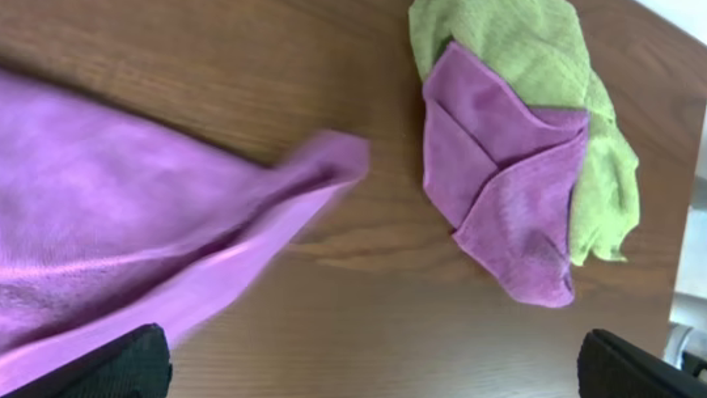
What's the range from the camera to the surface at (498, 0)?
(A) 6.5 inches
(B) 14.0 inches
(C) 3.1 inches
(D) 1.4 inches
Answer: B
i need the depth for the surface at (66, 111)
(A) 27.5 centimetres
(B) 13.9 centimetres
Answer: A
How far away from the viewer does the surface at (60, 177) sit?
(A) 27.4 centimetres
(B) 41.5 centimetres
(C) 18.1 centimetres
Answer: A
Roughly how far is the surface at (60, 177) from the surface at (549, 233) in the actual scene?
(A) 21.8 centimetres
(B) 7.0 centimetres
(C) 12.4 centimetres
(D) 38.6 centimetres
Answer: D
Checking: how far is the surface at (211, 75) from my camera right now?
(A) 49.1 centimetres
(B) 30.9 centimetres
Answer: B
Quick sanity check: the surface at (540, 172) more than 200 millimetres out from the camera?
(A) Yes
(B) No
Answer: A
